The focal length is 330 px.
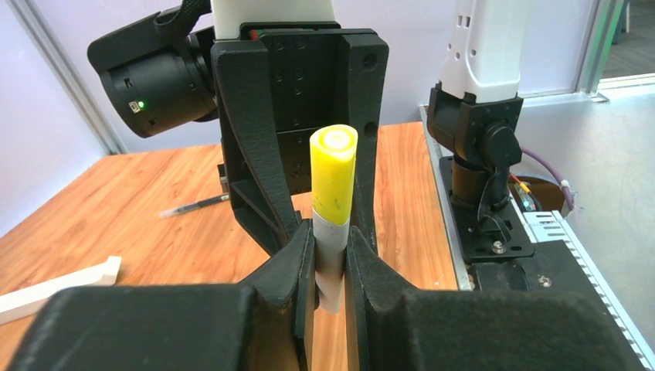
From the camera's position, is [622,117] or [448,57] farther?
[622,117]

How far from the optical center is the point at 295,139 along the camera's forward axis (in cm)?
17.6

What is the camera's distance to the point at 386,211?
43.5 centimetres

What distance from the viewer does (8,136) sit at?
597 mm

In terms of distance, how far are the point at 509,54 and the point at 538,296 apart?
0.316 meters

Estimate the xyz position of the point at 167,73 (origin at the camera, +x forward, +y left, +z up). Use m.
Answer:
(0.200, 0.100, 0.070)

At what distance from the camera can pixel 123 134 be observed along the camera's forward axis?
31.02 inches

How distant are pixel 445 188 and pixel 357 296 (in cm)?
40.0

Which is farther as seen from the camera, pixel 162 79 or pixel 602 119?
pixel 602 119

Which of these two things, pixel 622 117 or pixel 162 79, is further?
pixel 622 117

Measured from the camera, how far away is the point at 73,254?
0.477 metres

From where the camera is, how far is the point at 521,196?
0.416 m

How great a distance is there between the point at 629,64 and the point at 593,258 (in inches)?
108.08

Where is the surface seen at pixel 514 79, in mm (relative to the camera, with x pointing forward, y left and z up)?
(302, -166, 99)

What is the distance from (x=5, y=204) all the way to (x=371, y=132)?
28.75 inches

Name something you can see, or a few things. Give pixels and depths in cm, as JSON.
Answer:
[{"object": "yellow-capped pen", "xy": [334, 178], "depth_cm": 8.7}]

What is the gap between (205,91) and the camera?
21.2cm

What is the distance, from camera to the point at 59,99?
0.691 m
